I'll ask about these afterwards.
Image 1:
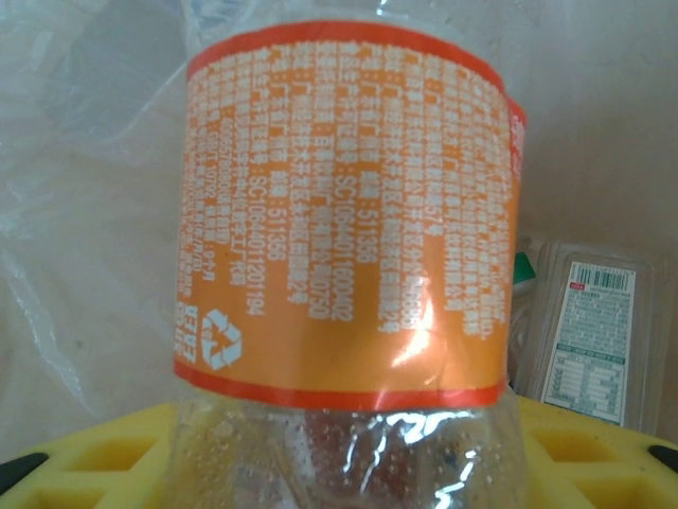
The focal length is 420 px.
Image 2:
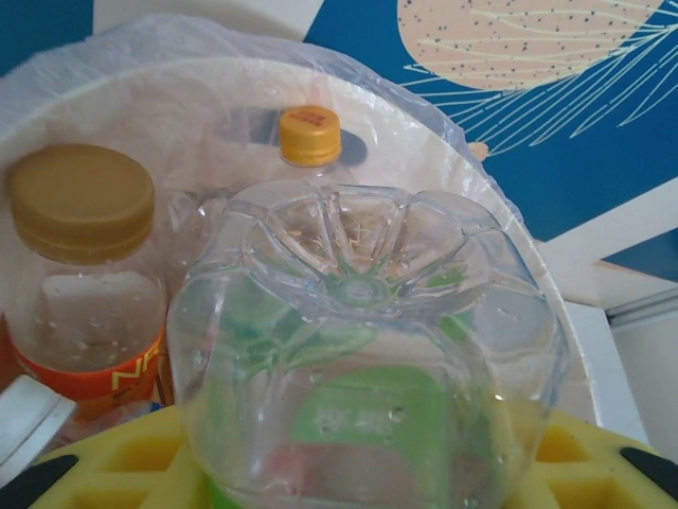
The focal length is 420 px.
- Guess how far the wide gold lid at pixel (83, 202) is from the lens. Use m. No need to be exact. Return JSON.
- {"estimate_m": 0.13}
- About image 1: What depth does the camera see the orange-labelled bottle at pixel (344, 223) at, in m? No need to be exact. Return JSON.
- {"estimate_m": 0.05}
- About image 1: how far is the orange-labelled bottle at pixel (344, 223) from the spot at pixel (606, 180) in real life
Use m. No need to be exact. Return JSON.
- {"estimate_m": 0.18}
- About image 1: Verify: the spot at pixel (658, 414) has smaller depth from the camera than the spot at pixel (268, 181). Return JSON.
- {"estimate": false}
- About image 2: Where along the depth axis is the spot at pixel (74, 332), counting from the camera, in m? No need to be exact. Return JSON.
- {"estimate_m": 0.17}
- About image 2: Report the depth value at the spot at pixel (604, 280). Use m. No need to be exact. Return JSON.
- {"estimate_m": 0.69}
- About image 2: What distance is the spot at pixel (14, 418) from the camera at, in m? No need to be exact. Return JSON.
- {"estimate_m": 0.13}
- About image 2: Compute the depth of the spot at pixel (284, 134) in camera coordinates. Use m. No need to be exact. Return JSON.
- {"estimate_m": 0.20}
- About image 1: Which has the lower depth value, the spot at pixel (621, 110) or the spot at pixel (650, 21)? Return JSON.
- {"estimate": "spot at pixel (650, 21)"}
